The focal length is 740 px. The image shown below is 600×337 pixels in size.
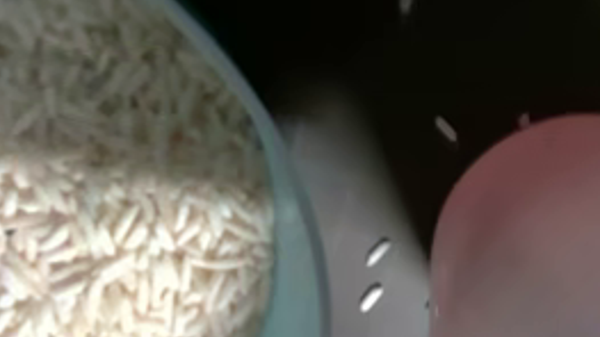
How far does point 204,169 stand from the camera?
0.135m

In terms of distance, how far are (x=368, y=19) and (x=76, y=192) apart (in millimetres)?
58

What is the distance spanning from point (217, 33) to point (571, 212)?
2.68 inches

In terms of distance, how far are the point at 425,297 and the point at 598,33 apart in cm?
6.3

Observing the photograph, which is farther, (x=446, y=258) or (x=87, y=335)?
(x=87, y=335)

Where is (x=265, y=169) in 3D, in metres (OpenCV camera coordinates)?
(-0.005, 0.000, 0.134)

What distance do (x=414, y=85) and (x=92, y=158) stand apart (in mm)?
56

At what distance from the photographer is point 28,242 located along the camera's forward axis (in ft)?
0.457

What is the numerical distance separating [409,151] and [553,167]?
0.108 feet

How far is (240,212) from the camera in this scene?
0.136 m

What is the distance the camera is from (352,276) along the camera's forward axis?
15.0 centimetres

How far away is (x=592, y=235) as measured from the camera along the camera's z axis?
0.086 meters

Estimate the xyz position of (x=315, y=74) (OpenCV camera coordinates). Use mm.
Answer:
(3, -17, 134)

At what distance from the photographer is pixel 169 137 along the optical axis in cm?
13.4

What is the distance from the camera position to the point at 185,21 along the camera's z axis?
0.125 meters

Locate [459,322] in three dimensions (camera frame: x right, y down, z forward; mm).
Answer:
(21, 20, 95)

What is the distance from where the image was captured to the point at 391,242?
5.75 inches

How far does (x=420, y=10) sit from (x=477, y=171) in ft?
0.102

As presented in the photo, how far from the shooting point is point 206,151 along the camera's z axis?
0.439 feet
